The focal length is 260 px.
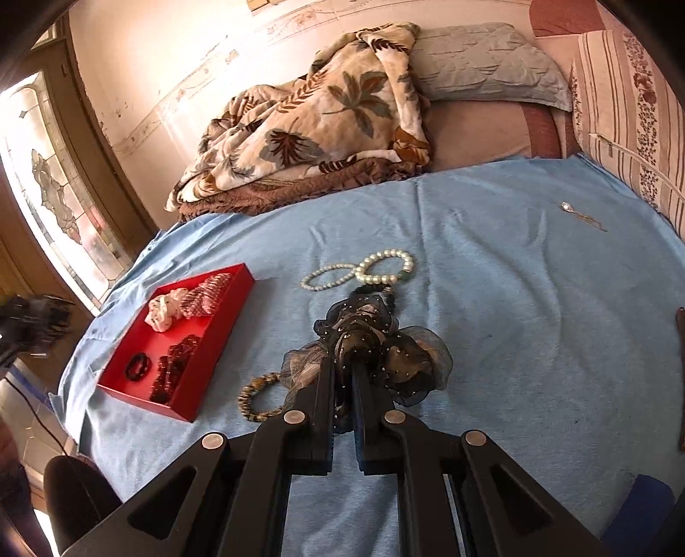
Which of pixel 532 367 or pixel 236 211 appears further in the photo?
pixel 236 211

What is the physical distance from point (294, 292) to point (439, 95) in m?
0.488

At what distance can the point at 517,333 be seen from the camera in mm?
188

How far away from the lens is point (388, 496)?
0.134 m

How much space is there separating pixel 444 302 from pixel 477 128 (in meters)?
0.456

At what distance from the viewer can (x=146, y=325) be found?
1.288 ft

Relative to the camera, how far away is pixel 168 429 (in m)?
0.224

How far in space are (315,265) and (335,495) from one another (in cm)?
29.0

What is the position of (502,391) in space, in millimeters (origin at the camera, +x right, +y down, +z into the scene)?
(124, 72, 160)

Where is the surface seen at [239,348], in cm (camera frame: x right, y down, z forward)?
(-11.8, 6.3, 29.3)

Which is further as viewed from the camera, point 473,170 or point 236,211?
point 236,211

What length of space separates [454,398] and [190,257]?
25.14 inches

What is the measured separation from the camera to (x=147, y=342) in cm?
36.3

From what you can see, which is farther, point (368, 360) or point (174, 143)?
point (174, 143)

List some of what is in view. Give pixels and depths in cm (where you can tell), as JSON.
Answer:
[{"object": "leaf-print blanket", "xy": [317, 124], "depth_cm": 46.0}, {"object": "leopard-print hair tie", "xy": [257, 399]}, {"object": "red tray", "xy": [210, 343], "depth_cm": 28.1}]

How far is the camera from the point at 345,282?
0.319 meters

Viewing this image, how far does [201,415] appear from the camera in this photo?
231 mm

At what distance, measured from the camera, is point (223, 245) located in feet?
1.789
